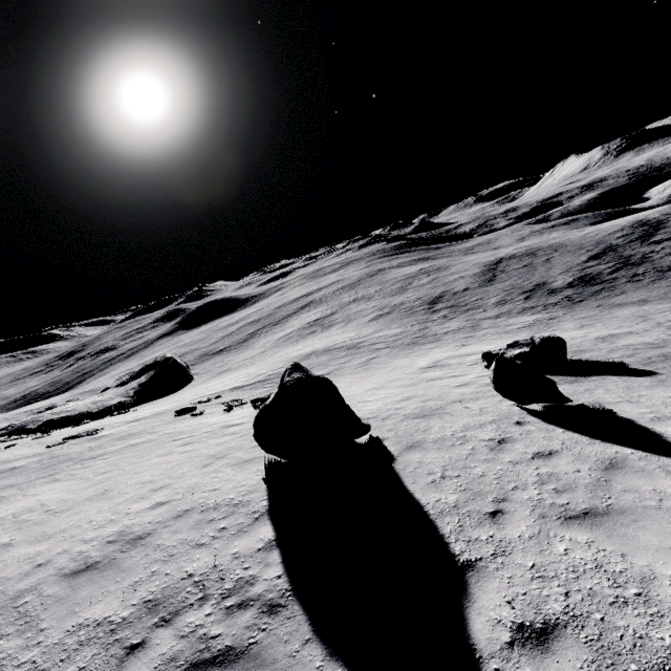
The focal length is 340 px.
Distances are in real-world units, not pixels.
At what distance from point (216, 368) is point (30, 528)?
49.0m

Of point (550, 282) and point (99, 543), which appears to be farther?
point (550, 282)

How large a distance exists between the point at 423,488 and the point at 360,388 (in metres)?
10.8

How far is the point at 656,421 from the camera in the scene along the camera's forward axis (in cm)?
809

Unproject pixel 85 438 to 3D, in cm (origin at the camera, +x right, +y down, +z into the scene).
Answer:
(-1451, 599, 1947)

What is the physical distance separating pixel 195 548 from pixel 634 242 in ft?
178

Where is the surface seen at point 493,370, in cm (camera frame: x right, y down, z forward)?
(486, 108, 1033)

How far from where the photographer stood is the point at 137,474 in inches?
430

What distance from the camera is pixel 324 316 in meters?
62.1

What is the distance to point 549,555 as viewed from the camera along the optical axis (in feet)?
15.8

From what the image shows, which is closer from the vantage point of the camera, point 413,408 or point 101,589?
point 101,589

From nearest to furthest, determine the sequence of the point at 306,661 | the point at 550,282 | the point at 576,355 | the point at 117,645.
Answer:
the point at 306,661
the point at 117,645
the point at 576,355
the point at 550,282

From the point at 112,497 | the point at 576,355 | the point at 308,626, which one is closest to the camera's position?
the point at 308,626

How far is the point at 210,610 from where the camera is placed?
5.09 m

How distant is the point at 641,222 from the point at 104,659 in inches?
2618

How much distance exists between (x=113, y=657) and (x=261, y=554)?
2292mm

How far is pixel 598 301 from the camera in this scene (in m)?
29.1

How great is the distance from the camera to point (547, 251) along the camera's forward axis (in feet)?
165

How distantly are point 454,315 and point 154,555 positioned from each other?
34408 mm

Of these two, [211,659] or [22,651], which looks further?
[22,651]

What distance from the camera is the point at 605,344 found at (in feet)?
58.9

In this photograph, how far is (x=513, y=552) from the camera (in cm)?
500

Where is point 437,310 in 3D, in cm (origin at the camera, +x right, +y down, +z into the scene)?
(1207, -291, 3962)
